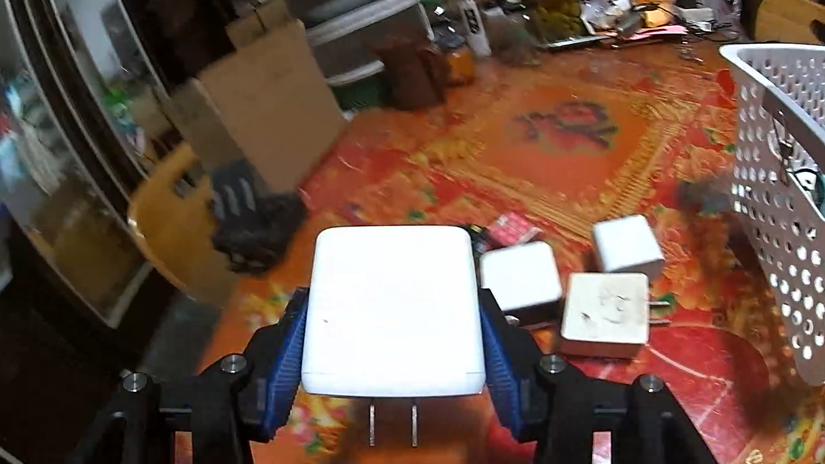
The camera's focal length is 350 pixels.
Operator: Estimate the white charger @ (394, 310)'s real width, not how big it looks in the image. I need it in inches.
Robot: About 2.1 in.
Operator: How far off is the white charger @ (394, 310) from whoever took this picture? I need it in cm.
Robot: Depth: 9.9 cm.
